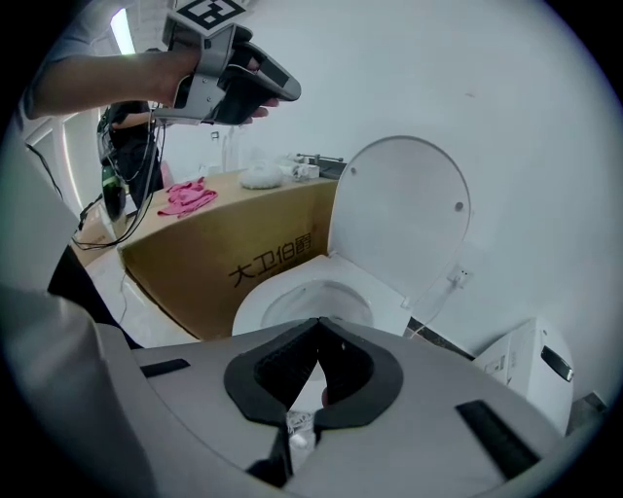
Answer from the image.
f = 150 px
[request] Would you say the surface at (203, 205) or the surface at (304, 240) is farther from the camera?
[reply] the surface at (304, 240)
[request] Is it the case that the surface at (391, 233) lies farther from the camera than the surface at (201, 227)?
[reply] yep
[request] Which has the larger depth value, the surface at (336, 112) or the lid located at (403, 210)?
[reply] the surface at (336, 112)
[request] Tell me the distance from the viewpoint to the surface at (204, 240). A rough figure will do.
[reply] 303 millimeters
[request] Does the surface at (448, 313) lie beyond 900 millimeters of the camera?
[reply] nope
